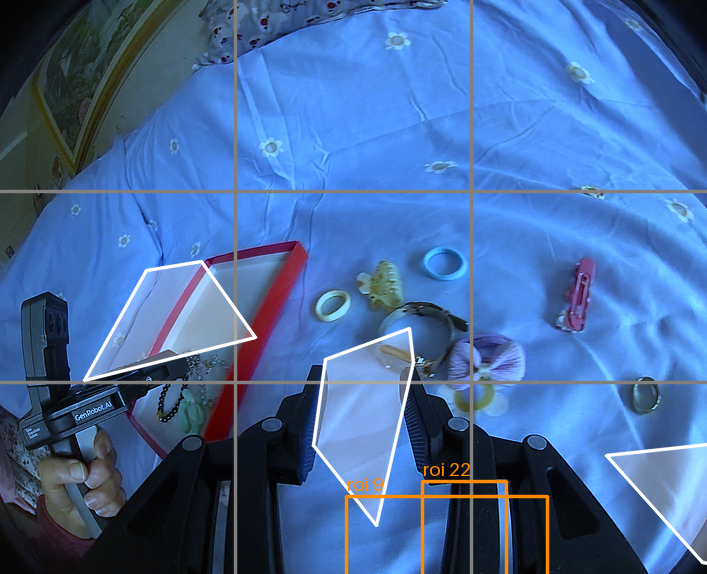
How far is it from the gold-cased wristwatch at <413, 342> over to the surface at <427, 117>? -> approximately 37.9 cm
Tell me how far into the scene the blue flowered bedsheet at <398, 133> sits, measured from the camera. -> approximately 38.8 cm
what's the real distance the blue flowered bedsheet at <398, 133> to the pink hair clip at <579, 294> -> approximately 38.1 cm
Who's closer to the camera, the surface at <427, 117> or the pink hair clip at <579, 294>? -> the pink hair clip at <579, 294>
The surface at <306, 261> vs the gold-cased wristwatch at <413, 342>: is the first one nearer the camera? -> no
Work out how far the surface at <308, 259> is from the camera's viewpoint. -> approximately 34.3 cm
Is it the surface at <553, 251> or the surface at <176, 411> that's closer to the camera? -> the surface at <553, 251>
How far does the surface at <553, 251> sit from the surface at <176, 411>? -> approximately 41.6 cm
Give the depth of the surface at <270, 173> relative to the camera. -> approximately 47.2 cm
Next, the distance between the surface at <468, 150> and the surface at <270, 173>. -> approximately 36.4 cm
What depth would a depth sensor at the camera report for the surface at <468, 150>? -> approximately 32.1 cm
